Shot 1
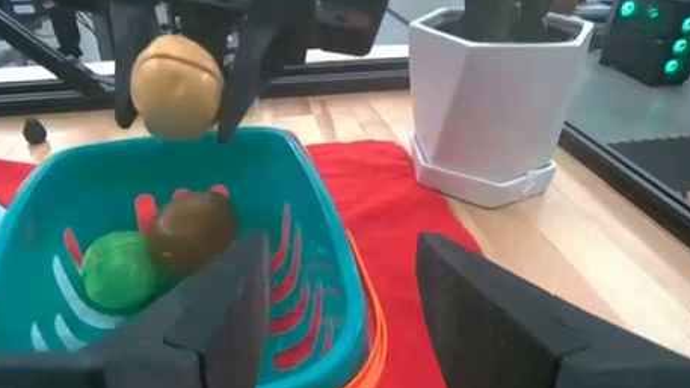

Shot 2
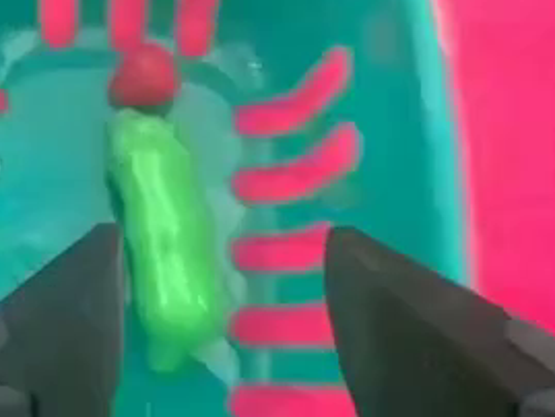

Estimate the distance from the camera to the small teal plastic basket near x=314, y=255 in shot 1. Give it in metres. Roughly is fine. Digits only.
0.27
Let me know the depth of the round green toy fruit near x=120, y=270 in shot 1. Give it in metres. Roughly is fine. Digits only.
0.28
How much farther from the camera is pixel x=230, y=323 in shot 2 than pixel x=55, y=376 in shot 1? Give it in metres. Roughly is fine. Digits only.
0.21
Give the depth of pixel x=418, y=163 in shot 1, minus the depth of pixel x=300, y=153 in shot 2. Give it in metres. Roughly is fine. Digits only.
0.21
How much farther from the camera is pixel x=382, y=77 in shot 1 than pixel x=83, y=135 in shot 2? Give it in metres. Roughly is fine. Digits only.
0.41
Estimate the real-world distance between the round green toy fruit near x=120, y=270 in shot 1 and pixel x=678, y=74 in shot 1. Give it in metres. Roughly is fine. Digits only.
3.86
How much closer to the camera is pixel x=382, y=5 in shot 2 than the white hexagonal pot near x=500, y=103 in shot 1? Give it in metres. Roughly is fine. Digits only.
0.19
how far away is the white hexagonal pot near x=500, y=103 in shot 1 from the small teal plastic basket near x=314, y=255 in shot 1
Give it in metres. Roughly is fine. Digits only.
0.21
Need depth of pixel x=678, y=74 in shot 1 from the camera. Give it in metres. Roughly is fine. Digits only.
3.32
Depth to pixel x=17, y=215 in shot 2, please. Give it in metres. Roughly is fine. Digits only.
0.23
